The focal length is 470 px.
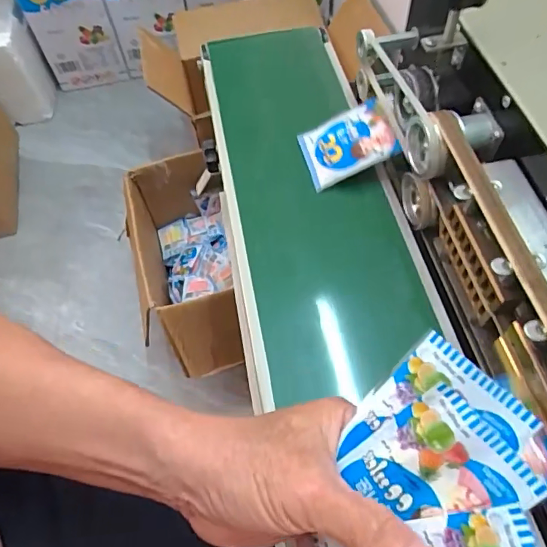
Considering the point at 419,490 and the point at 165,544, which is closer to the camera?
the point at 419,490

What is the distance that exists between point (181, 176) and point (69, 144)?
643 mm

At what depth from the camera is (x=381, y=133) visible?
41.1 cm

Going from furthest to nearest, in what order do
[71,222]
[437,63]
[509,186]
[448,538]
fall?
[71,222]
[437,63]
[509,186]
[448,538]

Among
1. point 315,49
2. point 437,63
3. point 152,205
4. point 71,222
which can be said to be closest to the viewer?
point 437,63

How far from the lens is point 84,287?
1.278 meters

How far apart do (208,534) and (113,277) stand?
1092mm

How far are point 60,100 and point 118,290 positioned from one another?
2.482 ft

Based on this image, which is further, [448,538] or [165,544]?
[165,544]

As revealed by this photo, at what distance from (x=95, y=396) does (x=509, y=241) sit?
26.1cm

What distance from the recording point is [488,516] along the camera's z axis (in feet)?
0.655

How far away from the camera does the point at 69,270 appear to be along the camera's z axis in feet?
4.215

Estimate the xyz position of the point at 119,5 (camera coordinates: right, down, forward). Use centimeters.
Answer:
(-45.8, -79.6, 137.4)

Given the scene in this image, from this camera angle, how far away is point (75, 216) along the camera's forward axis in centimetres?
130.3

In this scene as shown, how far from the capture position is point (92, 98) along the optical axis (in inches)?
61.27

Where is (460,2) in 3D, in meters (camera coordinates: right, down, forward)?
(0.130, -0.189, 0.319)

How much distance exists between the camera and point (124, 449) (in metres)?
0.251

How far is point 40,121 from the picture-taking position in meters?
1.490

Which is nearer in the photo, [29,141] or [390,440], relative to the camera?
[390,440]

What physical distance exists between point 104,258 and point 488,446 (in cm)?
118.8

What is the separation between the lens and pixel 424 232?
1.321ft

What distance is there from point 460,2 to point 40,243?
124.8cm

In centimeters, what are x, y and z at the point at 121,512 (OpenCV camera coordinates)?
(-13.7, 21.6, 43.3)
